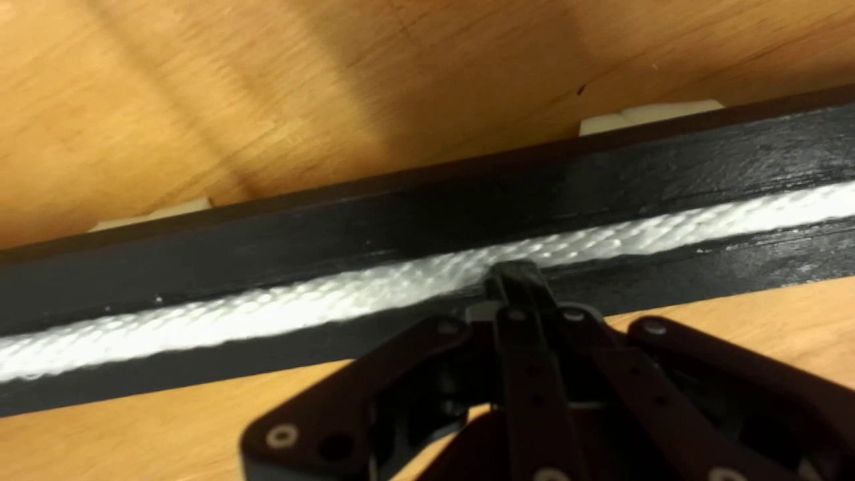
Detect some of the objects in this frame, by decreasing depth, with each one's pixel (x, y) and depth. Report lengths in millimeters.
- white plastic piece: [202, 204]; 212 mm
- white plastic piece: [650, 113]; 193 mm
- white braided rope: [343, 296]; 172 mm
- black bar: [825, 250]; 168 mm
- black bar: [807, 141]; 148 mm

